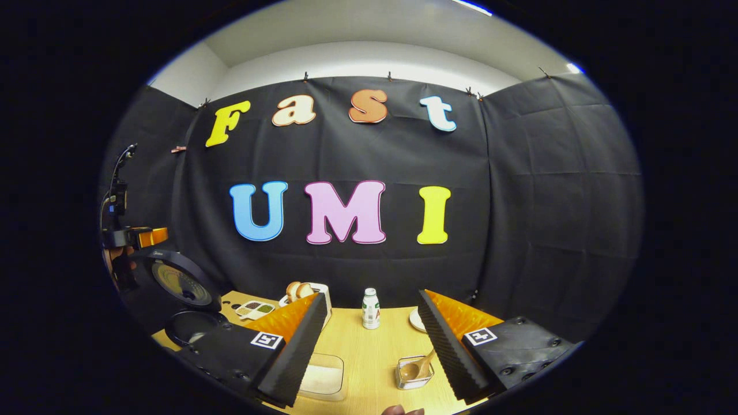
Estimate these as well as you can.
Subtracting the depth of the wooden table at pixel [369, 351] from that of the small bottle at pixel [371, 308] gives 4.8 in.
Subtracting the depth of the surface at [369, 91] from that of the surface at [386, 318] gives -8.4 in.
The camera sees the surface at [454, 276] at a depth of 33.9 in.
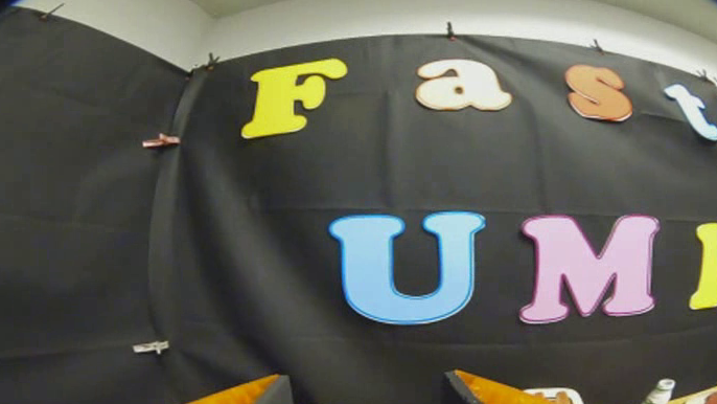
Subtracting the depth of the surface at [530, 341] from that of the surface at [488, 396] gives -20.4 in.
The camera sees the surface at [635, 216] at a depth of 23.3 in.
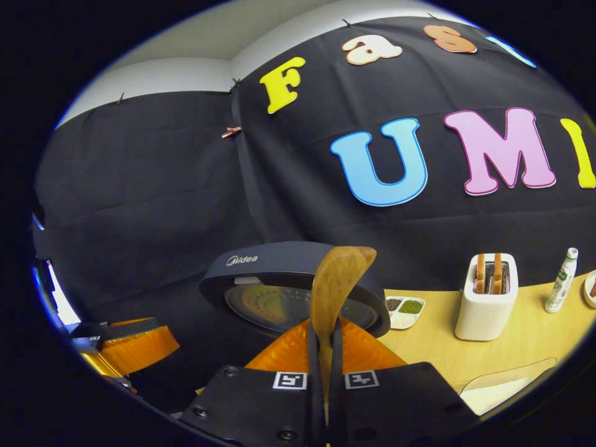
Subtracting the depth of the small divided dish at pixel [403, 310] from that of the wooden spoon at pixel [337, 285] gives -14.6 in.
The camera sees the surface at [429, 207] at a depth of 21.0 in.
